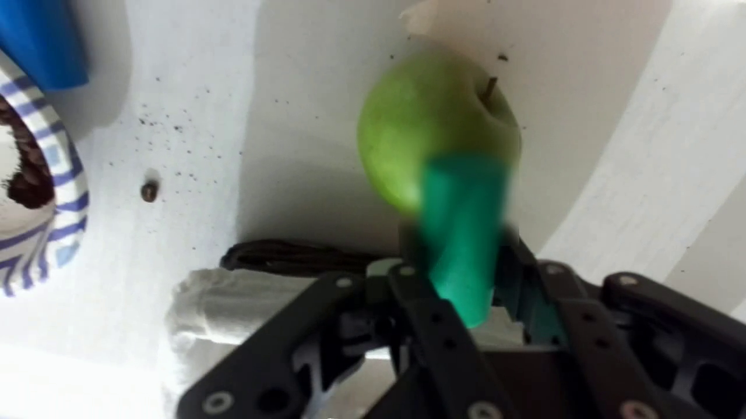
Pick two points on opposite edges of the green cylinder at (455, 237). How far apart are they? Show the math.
Real span: about 2.7 cm
Endpoints: (422, 234), (498, 243)
Apparent span = sqrt((498 - 422)^2 + (243 - 234)^2) = 77 px
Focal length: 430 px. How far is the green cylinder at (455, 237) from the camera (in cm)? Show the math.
Distance from the camera = focal length * real span / apparent span = 430 * 2.7 / 77 = 15.1 cm
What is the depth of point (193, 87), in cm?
21.0
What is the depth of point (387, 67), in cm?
21.1
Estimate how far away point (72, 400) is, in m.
0.31
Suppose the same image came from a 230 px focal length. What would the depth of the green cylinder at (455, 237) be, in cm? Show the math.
Distance from the camera = focal length * real span / apparent span = 230 * 2.7 / 77 = 8.1 cm
